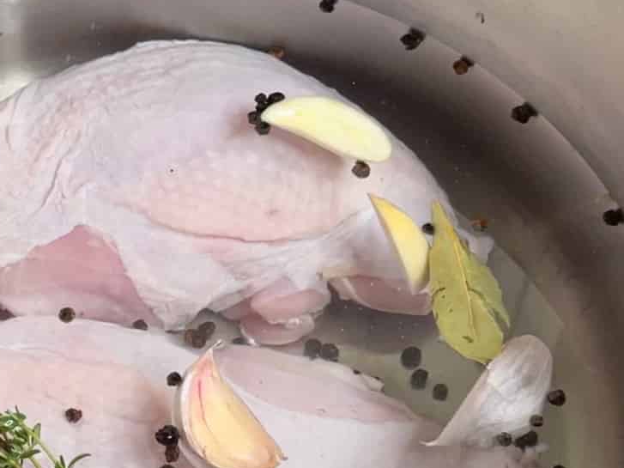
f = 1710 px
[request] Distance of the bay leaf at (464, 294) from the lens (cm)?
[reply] Its depth is about 43.4 cm.
